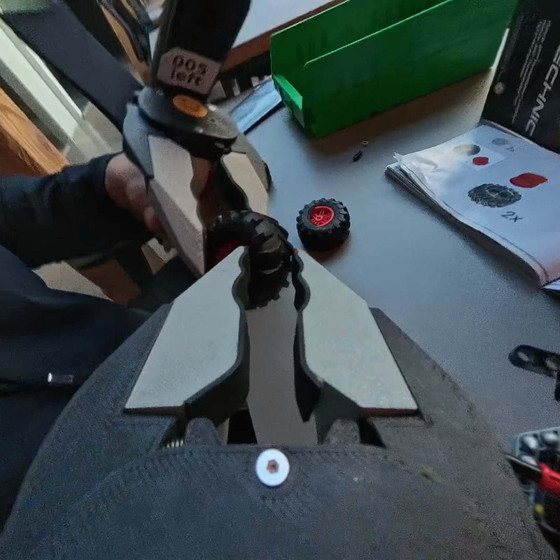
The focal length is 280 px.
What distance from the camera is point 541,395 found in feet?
0.56

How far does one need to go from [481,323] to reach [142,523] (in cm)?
23.3

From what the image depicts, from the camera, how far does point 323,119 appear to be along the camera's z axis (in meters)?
0.40

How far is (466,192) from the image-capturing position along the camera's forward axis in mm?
272

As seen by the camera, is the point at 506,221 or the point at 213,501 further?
the point at 506,221

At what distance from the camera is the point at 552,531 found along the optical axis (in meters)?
0.10

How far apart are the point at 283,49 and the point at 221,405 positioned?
1.955 ft

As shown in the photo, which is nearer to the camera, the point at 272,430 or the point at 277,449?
the point at 277,449

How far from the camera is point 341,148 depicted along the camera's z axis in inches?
15.41

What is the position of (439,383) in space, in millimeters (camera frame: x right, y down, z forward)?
(40, 26, 71)

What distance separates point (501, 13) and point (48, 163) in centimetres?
95.7

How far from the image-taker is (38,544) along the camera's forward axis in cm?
4.3

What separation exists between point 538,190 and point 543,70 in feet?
0.39

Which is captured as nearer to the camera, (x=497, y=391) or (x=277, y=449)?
(x=277, y=449)

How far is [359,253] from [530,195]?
15.2 centimetres

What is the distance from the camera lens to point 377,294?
9.54 inches

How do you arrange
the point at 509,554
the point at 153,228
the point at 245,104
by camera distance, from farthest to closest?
the point at 245,104 > the point at 153,228 > the point at 509,554

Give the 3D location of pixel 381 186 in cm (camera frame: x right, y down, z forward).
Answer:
(11.7, -10.8, 32.2)

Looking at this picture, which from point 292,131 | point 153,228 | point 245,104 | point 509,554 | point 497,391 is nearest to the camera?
point 509,554

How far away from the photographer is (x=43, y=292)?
0.26 m

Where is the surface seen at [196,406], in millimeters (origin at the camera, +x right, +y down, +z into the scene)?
(-19, 29, 64)

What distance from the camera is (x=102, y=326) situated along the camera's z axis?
272mm

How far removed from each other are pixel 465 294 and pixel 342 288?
16.9 cm
